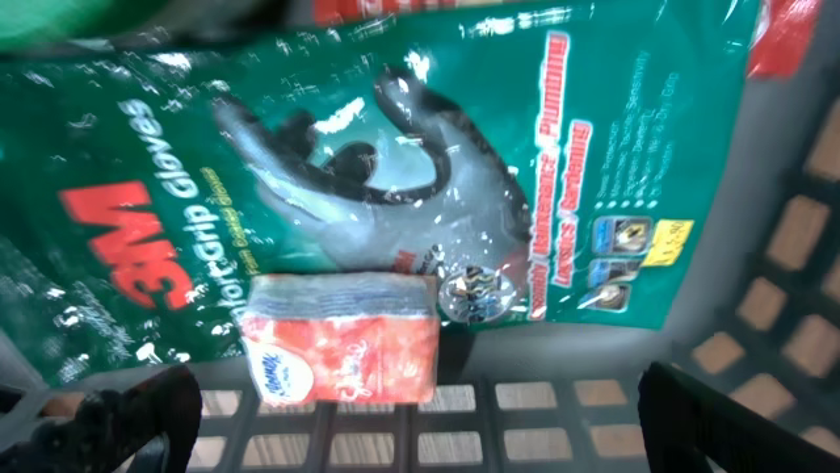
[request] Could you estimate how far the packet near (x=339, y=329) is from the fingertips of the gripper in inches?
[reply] Around 3 inches.
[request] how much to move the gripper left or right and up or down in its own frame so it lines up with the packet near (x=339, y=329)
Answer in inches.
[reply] Left: 1 inch; down: 1 inch.
